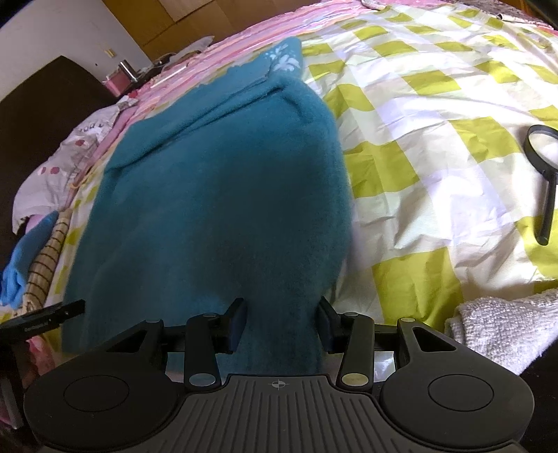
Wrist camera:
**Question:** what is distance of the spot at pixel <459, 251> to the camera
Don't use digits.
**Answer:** One hundred thirty-three millimetres

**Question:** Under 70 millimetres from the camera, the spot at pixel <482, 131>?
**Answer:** No

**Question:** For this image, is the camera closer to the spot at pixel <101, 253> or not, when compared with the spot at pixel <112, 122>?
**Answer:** Yes

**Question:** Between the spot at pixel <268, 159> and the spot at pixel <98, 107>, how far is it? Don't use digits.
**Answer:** One thousand five hundred sixty-four millimetres

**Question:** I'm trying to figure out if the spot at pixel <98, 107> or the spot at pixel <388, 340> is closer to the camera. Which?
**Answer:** The spot at pixel <388, 340>

